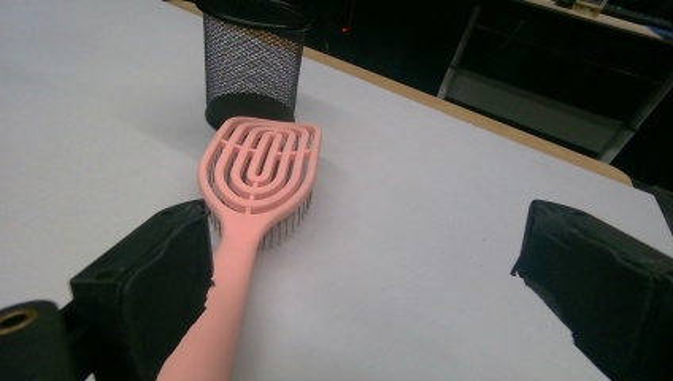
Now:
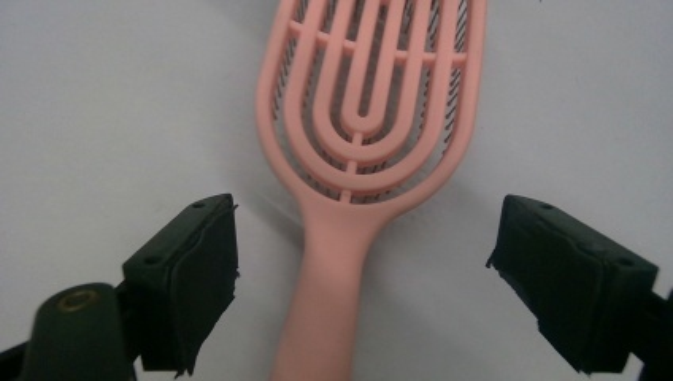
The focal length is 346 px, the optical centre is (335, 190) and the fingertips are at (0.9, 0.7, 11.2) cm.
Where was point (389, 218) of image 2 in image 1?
[272, 220]
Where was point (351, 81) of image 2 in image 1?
[252, 161]
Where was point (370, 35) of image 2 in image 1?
[264, 147]
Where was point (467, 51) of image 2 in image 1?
[311, 148]
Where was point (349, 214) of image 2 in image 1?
[249, 219]
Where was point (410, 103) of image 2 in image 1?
[282, 170]
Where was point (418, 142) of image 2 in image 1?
[289, 184]
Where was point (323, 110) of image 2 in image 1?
[236, 173]
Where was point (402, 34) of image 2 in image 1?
[280, 146]
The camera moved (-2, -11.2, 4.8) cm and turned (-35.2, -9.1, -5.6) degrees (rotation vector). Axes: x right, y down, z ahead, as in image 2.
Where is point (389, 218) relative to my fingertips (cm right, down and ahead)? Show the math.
Same point in image 1: (272, 220)
Lens distortion: small
Without the rotation = (272, 220) rotated by (35.2, 9.1, 5.6) degrees = (333, -15)
Parallax in y = -15 - 218 = -233 px
Pixels from centre = -15 - 190 = -205 px
Depth = (focal length * move down - pixels from centre * move ahead) / parallax = (346 * (-11.2) - (-205) * 4.8) / (-233) = (-3875.2 - (-984)) / (-233) = -2891.2 / (-233) = 12.4 cm
Right of the camera = (x - centre x) * depth / focal length = (389 - 335) * 12.4 / 346 = 1.9 cm
Down from the camera = (y - centre y) * depth / focal length = (218 - 190) * 12.4 / 346 = 1.0 cm
From the fingertips = (right, down, depth) - fingertips = (1.9, 1.0, 12.4) - (0.9, 0.7, 11.2) = (1.0, 0.3, 1.2) cm
Is that point where the fingertips would close? maybe
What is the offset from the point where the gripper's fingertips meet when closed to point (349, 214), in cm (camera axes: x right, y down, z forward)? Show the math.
Same point in image 1: (249, 219)
Lens distortion: small
Without the rotation = (249, 219) rotated by (35.2, 9.1, 5.6) degrees = (307, -18)
Parallax in y = -18 - 214 = -232 px
Pixels from centre = -18 - 190 = -208 px
Depth = (focal length * move down - pixels from centre * move ahead) / parallax = (346 * (-11.2) - (-208) * 4.8) / (-232) = (-3875.2 - (-998.4)) / (-232) = -2876.8 / (-232) = 12.4 cm
Right of the camera = (x - centre x) * depth / focal length = (349 - 335) * 12.4 / 346 = 0.5 cm
Down from the camera = (y - centre y) * depth / focal length = (214 - 190) * 12.4 / 346 = 0.9 cm
From the fingertips = (right, down, depth) - fingertips = (0.5, 0.9, 12.4) - (0.9, 0.7, 11.2) = (-0.4, 0.2, 1.2) cm
Is that point where the fingertips would close? maybe
